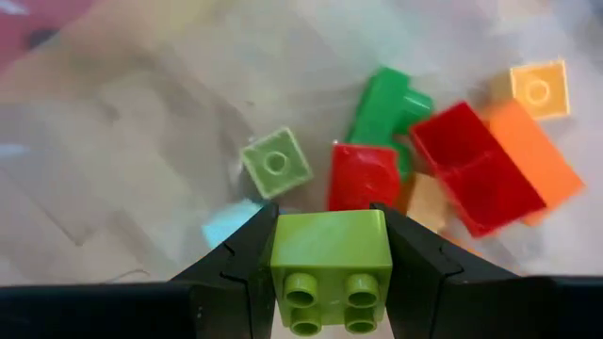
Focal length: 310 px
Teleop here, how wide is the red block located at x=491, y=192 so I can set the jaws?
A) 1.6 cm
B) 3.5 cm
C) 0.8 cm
B)
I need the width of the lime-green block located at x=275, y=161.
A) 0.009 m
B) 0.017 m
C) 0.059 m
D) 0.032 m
D)
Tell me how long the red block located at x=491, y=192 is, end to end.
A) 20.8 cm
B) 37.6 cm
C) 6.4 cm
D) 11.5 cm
C)
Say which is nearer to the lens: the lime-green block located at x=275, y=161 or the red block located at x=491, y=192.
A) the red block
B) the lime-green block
A)
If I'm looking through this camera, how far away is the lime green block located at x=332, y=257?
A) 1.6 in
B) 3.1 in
B)
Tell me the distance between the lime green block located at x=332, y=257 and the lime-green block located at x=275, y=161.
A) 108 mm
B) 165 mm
A)
